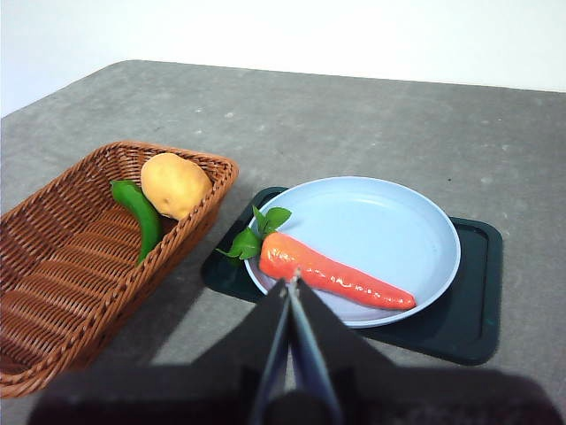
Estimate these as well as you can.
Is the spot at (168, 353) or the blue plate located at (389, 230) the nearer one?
The spot at (168, 353).

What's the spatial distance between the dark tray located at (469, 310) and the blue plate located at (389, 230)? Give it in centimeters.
~10.7 centimeters.

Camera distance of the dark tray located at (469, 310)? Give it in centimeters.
~32.8 centimeters.

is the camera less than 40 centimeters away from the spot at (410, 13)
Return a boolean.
False

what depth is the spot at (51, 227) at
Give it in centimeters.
~42.5 centimeters.

